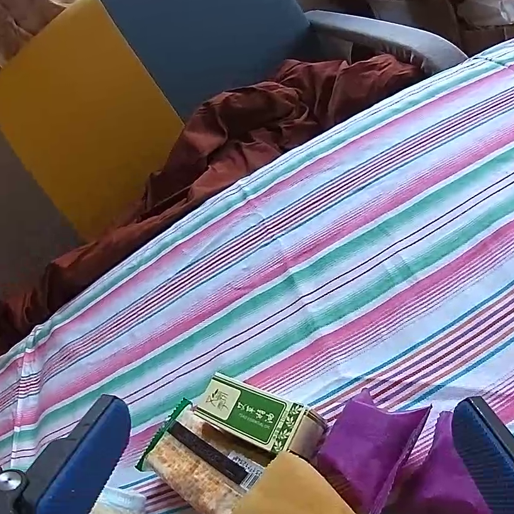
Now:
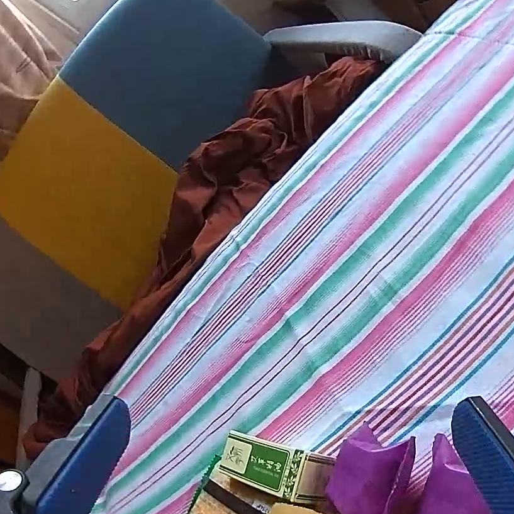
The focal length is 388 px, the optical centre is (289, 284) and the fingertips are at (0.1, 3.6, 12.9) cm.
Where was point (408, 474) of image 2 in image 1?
[415, 442]
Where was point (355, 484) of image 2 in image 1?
[364, 442]
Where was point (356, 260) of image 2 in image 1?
[374, 236]
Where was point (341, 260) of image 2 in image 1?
[359, 232]
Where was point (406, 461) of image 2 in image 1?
[421, 428]
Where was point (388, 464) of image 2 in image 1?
[401, 427]
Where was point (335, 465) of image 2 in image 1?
[334, 424]
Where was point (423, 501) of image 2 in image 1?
[426, 471]
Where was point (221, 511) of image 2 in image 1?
[187, 457]
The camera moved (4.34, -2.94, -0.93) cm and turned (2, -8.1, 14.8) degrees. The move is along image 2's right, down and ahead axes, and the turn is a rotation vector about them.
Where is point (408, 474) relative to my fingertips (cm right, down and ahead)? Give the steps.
In image 1: (415, 442)
Lens distortion: large, but it has little effect on this depth
Without the rotation = (415, 442) rotated by (-2, 8.1, -14.8) degrees = (523, 421)
Shift in x = 523 − 408 = 115 px
Pixels from centre = 523 − 289 = 234 px
Depth = (focal length × move right − pixels from centre × move ahead) / shift = (388 × 4.34 − 234 × (-0.93)) / 115 = (1683.92 − (-217.62)) / 115 = 1901.54 / 115 = 16.5 cm
Right of the camera ≈ 5.7 cm
Down from the camera ≈ 9.1 cm
Offset = (right, down, depth) − fingertips = (5.7, 9.1, 16.5) − (0.1, 3.6, 12.9) = (5.6, 5.5, 3.6) cm
Would closing now pinch that exact spot? no
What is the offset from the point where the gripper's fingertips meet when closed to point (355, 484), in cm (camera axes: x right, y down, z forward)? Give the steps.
In image 1: (364, 442)
Lens distortion: large, but it has little effect on this depth
Without the rotation = (364, 442) rotated by (-2, 8.1, -14.8) degrees = (467, 432)
Shift in x = 467 − 355 = 112 px
Pixels from centre = 467 − 289 = 178 px
Depth = (focal length × move right − pixels from centre × move ahead) / shift = (388 × 4.34 − 178 × (-0.93)) / 112 = (1683.92 − (-165.54)) / 112 = 1849.46 / 112 = 16.5 cm
Right of the camera ≈ 3.1 cm
Down from the camera ≈ 9.5 cm
Offset = (right, down, depth) − fingertips = (3.1, 9.5, 16.5) − (0.1, 3.6, 12.9) = (3.0, 5.9, 3.6) cm
Would closing now pinch that exact spot? no
